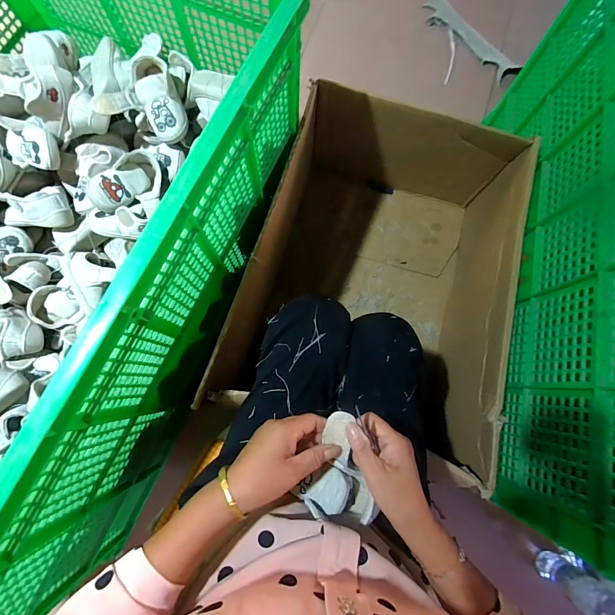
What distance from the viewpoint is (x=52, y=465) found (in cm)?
38.6

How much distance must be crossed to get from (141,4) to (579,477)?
102.6cm

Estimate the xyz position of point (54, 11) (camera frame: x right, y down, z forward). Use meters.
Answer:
(-0.540, -0.630, 0.696)

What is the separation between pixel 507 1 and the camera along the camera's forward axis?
1.261 metres

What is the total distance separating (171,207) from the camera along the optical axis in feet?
1.201

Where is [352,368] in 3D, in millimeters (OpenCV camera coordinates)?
(63, 85, 482)

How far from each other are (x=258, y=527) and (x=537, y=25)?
1630 millimetres

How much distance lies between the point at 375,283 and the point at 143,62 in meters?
0.684

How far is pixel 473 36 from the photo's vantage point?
1098mm

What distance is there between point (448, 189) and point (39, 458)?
973mm

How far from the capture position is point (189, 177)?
0.374 metres

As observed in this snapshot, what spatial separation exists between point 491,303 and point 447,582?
0.498 m

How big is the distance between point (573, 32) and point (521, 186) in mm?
307

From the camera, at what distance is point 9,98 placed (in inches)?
24.54

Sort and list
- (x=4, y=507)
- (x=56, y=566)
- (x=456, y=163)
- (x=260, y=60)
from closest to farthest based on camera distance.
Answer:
(x=4, y=507) → (x=260, y=60) → (x=56, y=566) → (x=456, y=163)

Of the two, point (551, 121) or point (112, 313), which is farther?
point (551, 121)

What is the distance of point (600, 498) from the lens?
433 millimetres

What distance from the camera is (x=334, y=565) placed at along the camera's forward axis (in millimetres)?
342

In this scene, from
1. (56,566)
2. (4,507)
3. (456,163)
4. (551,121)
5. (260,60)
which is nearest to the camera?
(4,507)

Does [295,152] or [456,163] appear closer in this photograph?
[295,152]

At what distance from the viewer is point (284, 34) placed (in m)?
0.438

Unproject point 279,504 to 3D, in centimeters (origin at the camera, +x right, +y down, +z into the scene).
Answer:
(-3.6, 24.6, 42.7)

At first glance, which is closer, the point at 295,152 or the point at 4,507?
the point at 4,507
